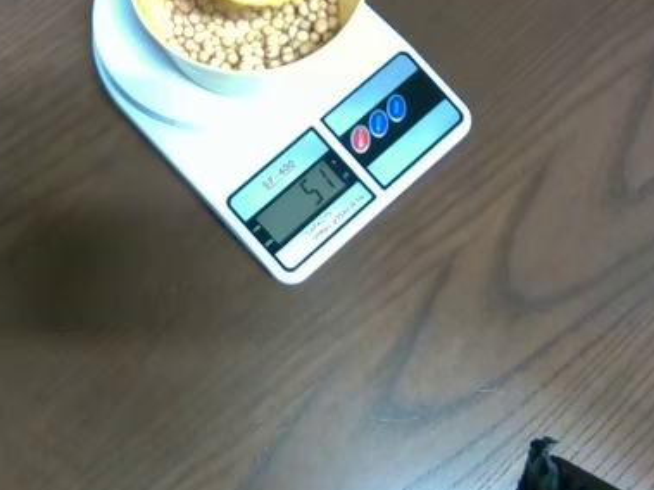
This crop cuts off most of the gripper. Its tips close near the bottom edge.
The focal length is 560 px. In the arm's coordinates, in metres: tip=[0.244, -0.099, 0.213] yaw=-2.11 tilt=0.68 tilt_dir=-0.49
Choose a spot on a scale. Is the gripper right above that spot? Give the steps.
Scale: at (301, 156)
Where the gripper would land: (265, 437)
Error right in the picture ≈ 0.019 m
Error up in the picture ≈ 0.156 m
Picture right, in the arm's axes = (cos(yaw), sin(yaw)) = (cos(-2.11), sin(-2.11)) = (-0.513, -0.858)
Picture up, in the arm's axes = (-sin(yaw), cos(yaw)) = (0.858, -0.513)
Move = error right · picture right + error up · picture up = 0.019 · (-0.513, -0.858) + 0.156 · (0.858, -0.513) = (0.124, -0.096) m
Goal = tip + move = (0.244, -0.099) + (0.124, -0.096) = (0.368, -0.195) m
Distance to move = √(0.124² + (-0.096)²) = 0.157 m
Lined up (within 0.02 m)? 0.157 ≥ 0.02, so no
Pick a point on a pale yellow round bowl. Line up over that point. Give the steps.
Pale yellow round bowl: at (232, 81)
Where the gripper would land: (265, 437)
Error right in the picture ≈ -0.019 m
Error up in the picture ≈ 0.181 m
Picture right, in the arm's axes = (cos(yaw), sin(yaw)) = (cos(-2.11), sin(-2.11)) = (-0.513, -0.858)
Picture up, in the arm's axes = (-sin(yaw), cos(yaw)) = (0.858, -0.513)
Move = error right · picture right + error up · picture up = -0.019 · (-0.513, -0.858) + 0.181 · (0.858, -0.513) = (0.165, -0.077) m
Goal = tip + move = (0.244, -0.099) + (0.165, -0.077) = (0.409, -0.176) m
Distance to move = √(0.165² + (-0.077)²) = 0.182 m
Lined up before moving (within 0.02 m)? 0.182 ≥ 0.02, so no
